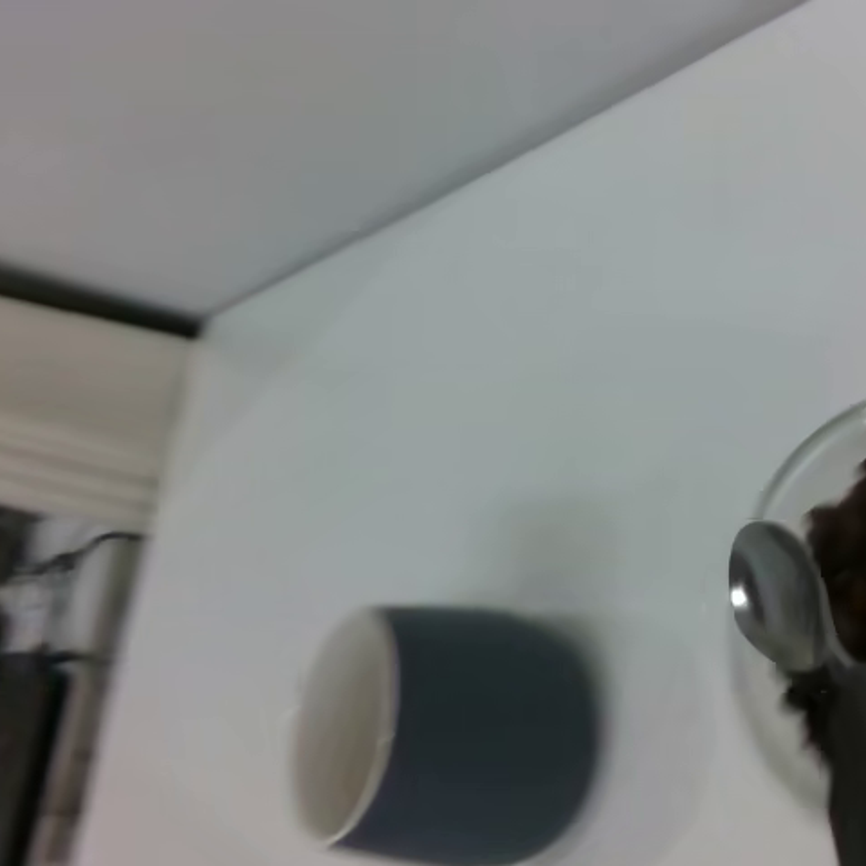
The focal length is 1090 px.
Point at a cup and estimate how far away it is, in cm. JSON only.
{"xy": [446, 738], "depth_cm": 35.5}
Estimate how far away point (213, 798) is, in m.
0.678
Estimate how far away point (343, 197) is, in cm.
64.4
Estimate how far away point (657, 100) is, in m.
0.462
